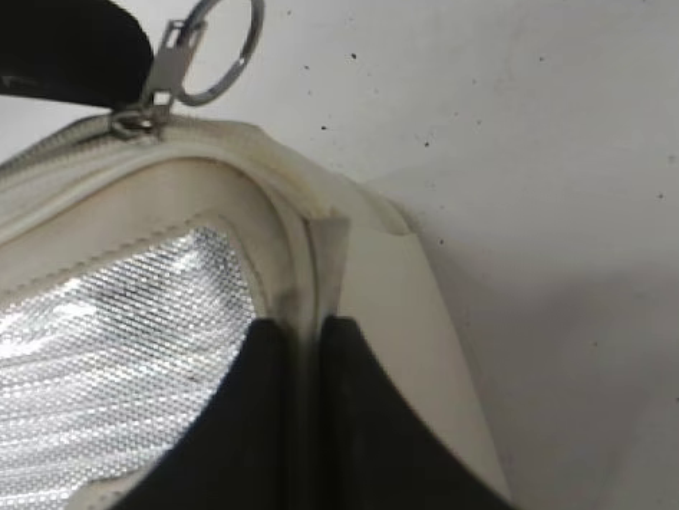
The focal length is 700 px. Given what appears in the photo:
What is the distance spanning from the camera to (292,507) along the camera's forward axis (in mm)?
105

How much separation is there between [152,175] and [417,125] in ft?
0.46

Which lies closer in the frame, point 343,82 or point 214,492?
point 214,492

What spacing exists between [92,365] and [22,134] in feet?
0.67

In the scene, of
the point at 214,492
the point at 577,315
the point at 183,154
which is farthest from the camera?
the point at 577,315

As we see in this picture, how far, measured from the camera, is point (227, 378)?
0.321 ft

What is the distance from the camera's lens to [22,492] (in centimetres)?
14.1

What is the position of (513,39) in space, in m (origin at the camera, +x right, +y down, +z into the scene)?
(0.058, -0.072, 0.235)

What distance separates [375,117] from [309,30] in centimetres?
4.2

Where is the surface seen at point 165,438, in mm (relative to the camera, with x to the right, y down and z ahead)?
(-32, 34, 130)

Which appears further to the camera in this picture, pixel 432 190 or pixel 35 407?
pixel 432 190

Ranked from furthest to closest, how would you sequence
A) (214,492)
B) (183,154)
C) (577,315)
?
(577,315) → (183,154) → (214,492)

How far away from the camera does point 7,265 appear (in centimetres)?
13.4

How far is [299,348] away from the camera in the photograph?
4.56 inches

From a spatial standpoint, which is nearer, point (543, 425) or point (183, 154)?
point (183, 154)

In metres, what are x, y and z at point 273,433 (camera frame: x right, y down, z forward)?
(-0.008, 0.022, 0.087)

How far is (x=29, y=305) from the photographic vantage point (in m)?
0.13

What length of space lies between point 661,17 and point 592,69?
0.02 metres

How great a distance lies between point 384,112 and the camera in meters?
0.25

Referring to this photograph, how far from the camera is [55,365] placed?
135mm

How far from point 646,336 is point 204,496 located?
0.608 feet

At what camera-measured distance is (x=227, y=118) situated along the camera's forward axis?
0.27m

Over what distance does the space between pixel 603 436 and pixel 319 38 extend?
0.17 meters
